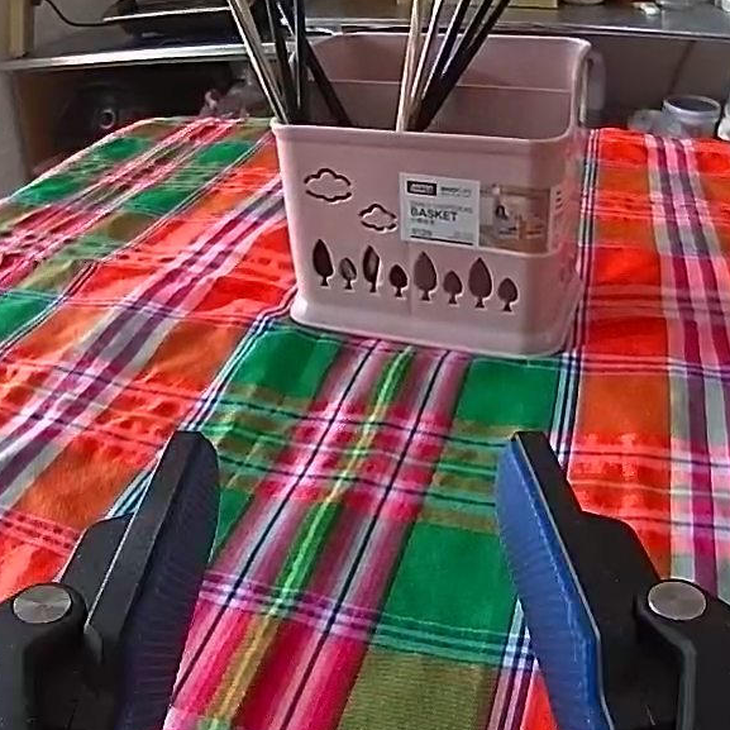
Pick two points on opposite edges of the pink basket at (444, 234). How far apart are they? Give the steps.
True size ≈ 14.5 cm
Edges: (284, 187), (578, 198)
Apparent size = sqrt((578 - 284)^2 + (198 - 187)^2) = 294 px
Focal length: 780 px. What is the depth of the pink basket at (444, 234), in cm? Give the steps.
Depth = focal length * true size / apparent size = 780 * 14.5 / 294 = 38.5 cm
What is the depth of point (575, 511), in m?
0.096
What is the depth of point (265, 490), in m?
0.300
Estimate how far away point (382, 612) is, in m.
0.239
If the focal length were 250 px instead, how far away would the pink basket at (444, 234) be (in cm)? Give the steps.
Depth = focal length * true size / apparent size = 250 * 14.5 / 294 = 12.3 cm
